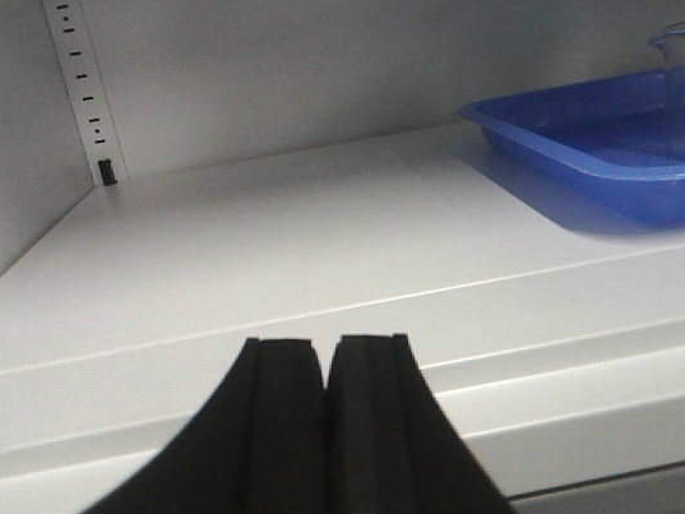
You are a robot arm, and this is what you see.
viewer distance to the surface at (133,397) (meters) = 0.23
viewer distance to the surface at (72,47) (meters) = 0.54
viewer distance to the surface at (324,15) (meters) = 0.56
